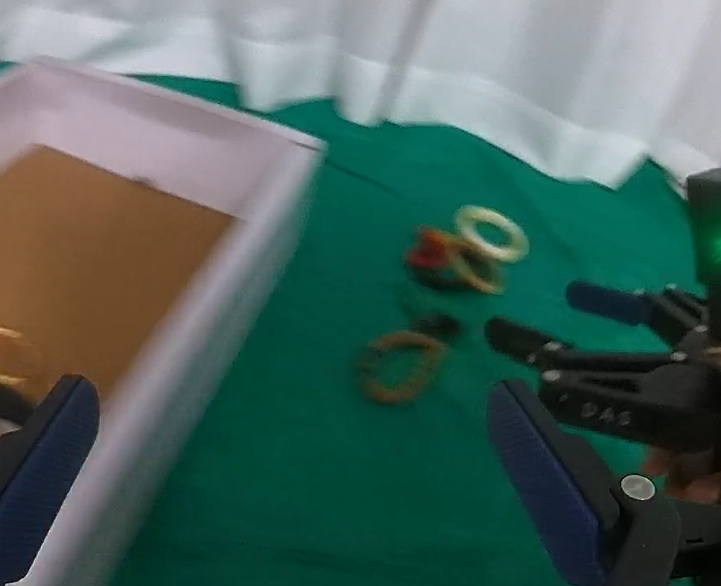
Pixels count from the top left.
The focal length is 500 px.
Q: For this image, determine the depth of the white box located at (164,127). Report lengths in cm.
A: 39.9 cm, roughly.
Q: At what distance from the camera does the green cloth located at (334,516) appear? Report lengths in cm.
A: Looks like 30.1 cm.
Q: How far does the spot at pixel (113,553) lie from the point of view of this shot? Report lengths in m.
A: 0.232 m or so.
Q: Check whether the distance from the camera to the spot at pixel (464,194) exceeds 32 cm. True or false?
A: True.
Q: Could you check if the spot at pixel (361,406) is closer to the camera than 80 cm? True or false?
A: True.
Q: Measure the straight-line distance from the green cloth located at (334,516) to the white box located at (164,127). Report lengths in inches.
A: Approximately 13.6 in.
